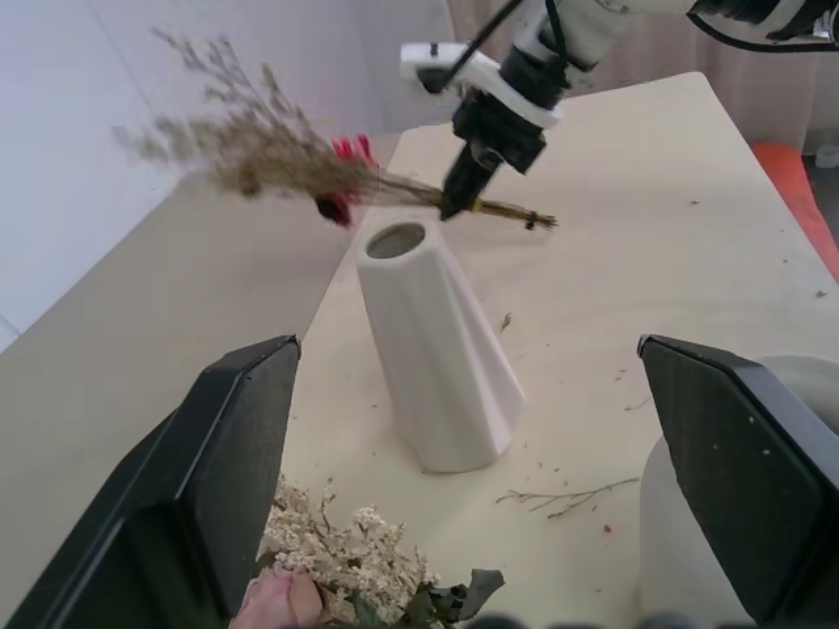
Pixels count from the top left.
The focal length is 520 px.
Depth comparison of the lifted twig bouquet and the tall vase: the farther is the lifted twig bouquet.
